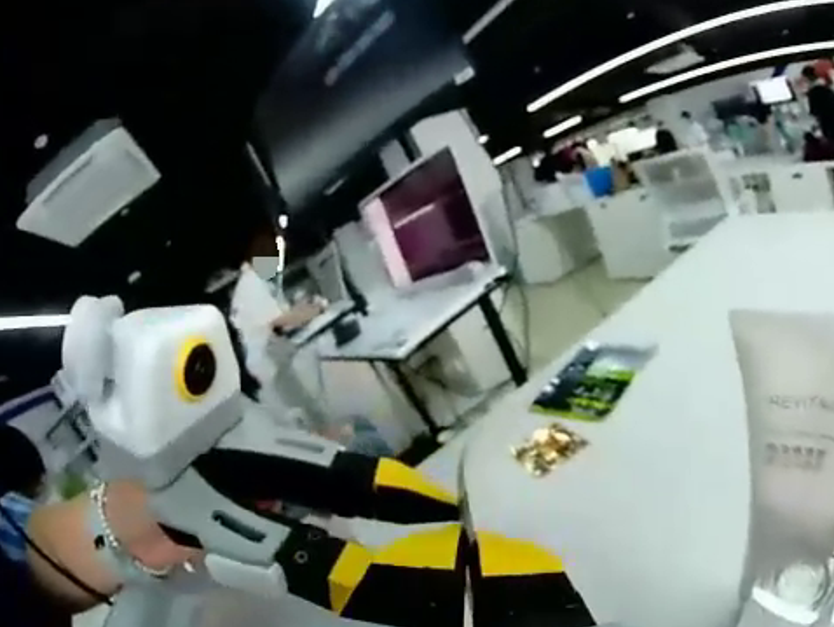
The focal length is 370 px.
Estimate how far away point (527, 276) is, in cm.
364.9
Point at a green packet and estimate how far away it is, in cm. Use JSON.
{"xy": [595, 381], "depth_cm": 44.3}
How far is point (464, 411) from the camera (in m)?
2.09
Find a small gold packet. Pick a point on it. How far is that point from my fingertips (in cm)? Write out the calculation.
Where the fingertips would meet: pixel (503, 510), depth ≈ 12.8 cm
Small gold packet: pixel (550, 444), depth ≈ 38.0 cm
Forward = object depth - fingertip depth = 38.0 - 12.8 = 25.2 cm
Right of the fingertips ≈ 7.1 cm
Down from the fingertips ≈ 3.5 cm
Straight-line distance = sqrt(forward^2 + right^2 + down^2) = sqrt(25.2^2 + 7.1^2 + 3.5^2) = 26.4 cm
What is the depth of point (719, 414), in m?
0.29
